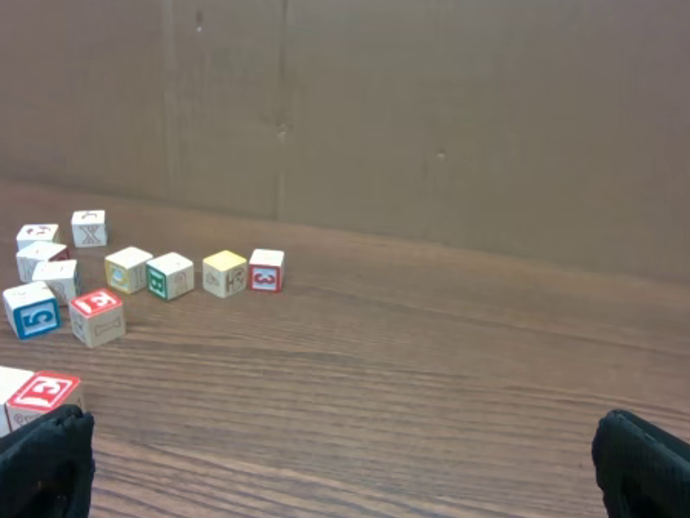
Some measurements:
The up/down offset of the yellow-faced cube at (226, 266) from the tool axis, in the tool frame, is 13.2 cm down.
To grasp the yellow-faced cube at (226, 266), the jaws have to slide left.
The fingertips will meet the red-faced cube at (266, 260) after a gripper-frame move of 8.8 cm left, 13.4 cm down and 35.6 cm forward.
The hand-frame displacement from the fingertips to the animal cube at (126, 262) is 20.9 cm left, 12.3 cm down and 32.9 cm forward.
